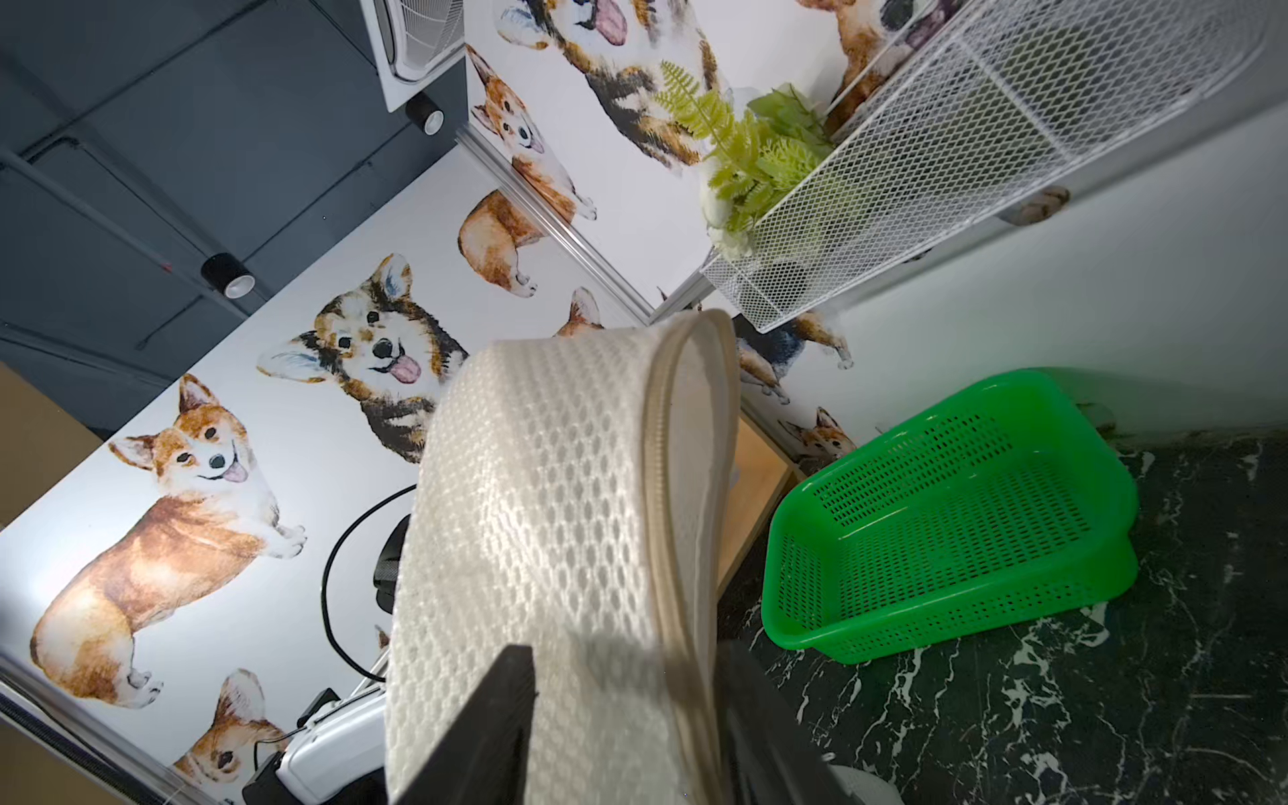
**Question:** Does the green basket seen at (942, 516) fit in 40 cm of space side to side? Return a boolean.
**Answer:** true

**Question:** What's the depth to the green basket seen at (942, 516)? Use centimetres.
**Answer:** It's about 58.6 cm away.

